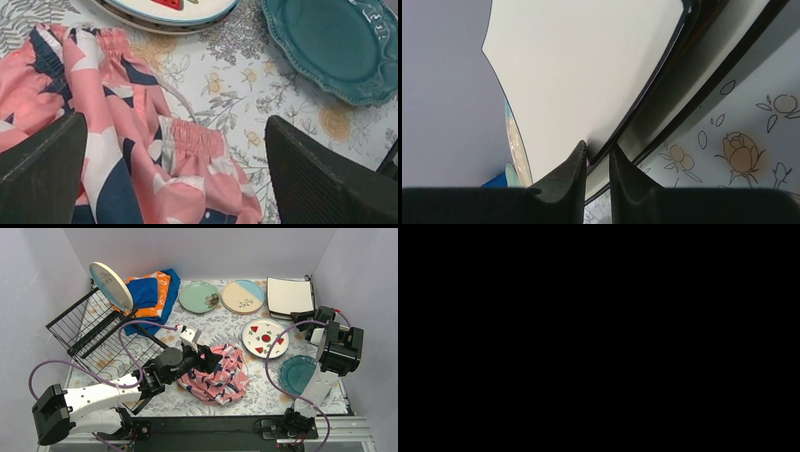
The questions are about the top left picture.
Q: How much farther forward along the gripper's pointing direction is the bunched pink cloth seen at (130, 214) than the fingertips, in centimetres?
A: 0.8
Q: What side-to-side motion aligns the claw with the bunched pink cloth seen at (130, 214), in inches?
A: 0.9 to the left
